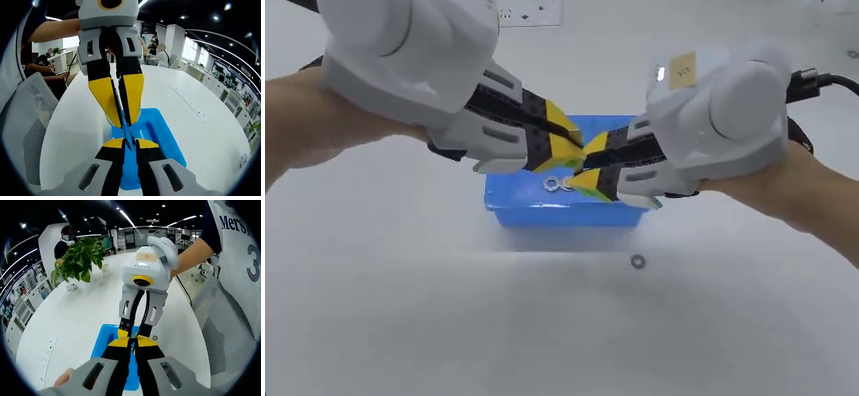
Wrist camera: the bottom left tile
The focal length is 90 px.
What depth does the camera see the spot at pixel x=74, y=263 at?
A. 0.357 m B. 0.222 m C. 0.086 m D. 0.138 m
A. 0.357 m
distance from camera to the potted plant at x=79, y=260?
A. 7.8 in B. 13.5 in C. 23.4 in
B. 13.5 in
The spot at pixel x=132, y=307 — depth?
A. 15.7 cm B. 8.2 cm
A. 15.7 cm
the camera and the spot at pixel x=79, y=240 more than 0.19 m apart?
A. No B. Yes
B. Yes
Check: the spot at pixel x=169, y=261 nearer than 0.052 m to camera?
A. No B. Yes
A. No
